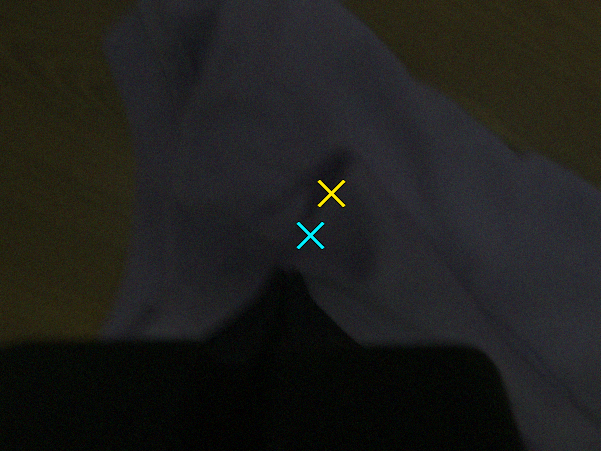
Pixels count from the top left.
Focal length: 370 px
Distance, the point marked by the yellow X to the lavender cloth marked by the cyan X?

About 1.9 centimeters.

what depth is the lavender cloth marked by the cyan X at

About 14.8 centimeters.

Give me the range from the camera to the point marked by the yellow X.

About 14.2 centimeters.

